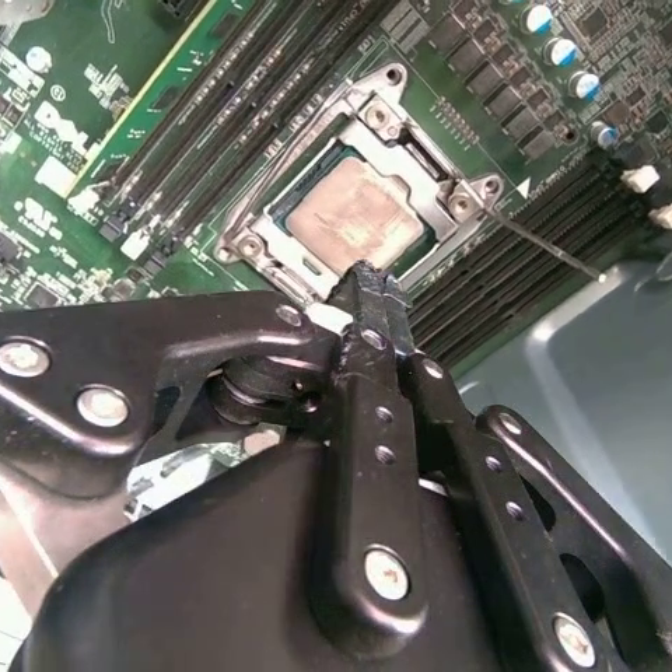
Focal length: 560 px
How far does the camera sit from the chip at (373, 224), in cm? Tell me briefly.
The chip at (373, 224) sits 21.5 centimeters from the camera.
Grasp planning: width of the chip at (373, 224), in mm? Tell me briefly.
The real-world width of the chip at (373, 224) is close to 43 millimeters.
